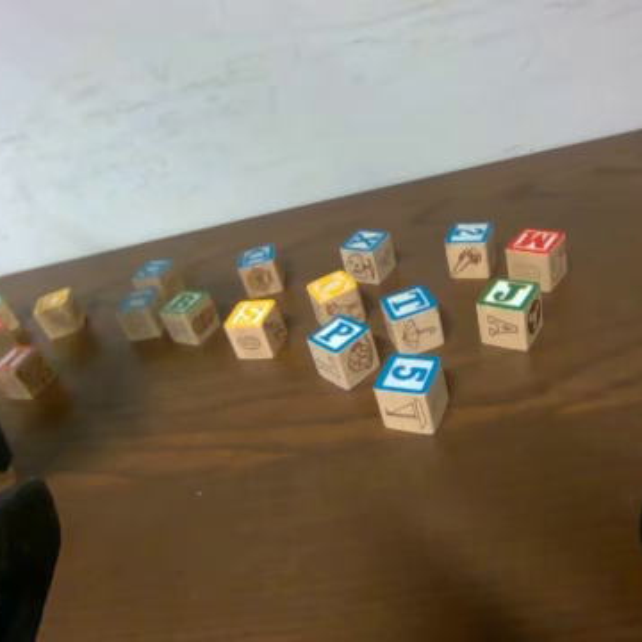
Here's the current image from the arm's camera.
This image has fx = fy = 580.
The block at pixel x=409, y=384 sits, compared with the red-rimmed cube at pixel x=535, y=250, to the left in the photo.
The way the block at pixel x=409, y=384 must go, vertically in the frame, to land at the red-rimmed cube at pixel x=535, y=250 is up.
